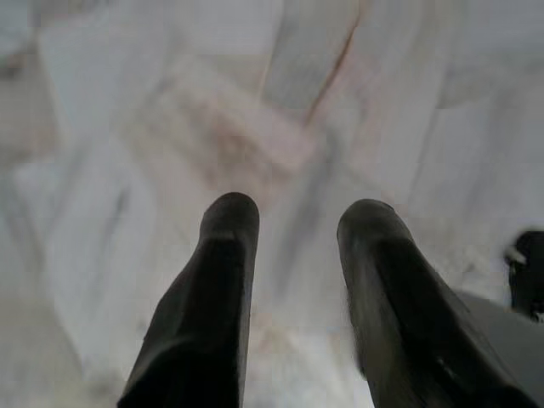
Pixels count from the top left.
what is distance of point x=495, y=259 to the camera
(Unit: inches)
23.3 inches.
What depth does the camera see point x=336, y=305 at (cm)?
62.8 centimetres.
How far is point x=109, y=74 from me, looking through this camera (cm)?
78.7 centimetres.
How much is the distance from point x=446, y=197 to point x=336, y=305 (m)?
0.275 metres.
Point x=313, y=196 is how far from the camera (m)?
0.639 metres.
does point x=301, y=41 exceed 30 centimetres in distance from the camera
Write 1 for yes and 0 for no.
1
